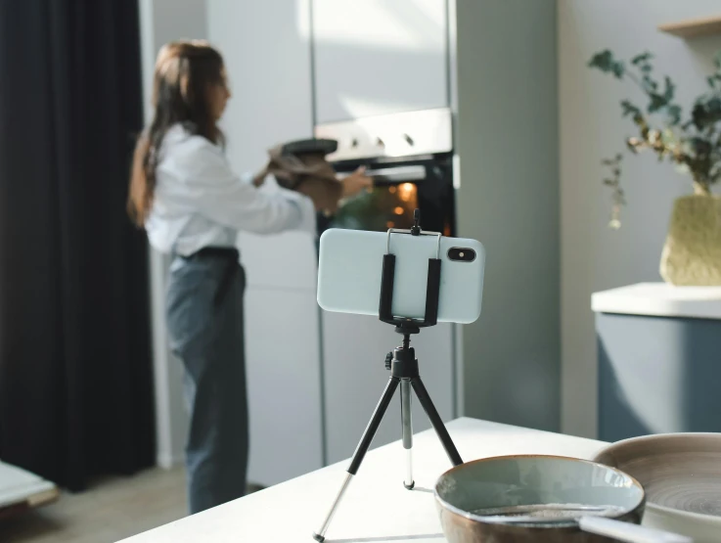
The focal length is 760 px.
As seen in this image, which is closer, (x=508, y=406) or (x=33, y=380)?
(x=508, y=406)

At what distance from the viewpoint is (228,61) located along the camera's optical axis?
295cm

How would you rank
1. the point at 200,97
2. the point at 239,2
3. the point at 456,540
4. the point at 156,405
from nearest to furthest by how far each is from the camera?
the point at 456,540 → the point at 200,97 → the point at 239,2 → the point at 156,405

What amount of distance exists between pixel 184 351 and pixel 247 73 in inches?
46.1

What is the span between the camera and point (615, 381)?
2035 millimetres

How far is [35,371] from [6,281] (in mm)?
377

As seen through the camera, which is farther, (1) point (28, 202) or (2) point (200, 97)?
(1) point (28, 202)

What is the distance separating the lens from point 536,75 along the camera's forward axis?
2.57 metres

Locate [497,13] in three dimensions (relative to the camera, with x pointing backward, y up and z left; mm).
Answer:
(-2354, 802, -426)

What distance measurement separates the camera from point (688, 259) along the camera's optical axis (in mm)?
2080

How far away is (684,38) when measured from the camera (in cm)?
241

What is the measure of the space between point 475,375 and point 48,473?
1840 mm

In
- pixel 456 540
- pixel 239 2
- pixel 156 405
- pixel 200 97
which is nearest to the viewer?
pixel 456 540

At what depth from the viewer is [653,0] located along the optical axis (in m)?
2.47

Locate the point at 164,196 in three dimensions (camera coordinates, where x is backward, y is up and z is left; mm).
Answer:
(-2236, 222, 578)

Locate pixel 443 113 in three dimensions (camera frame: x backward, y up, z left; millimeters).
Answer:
(-2268, 474, -249)

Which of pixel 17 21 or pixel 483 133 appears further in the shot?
pixel 17 21

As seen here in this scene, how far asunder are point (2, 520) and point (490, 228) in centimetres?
203

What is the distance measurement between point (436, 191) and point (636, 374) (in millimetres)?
781

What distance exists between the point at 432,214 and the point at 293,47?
0.86 m

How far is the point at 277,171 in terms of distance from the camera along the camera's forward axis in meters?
2.34

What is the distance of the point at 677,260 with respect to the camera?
2102mm

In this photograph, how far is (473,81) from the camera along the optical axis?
2291 millimetres
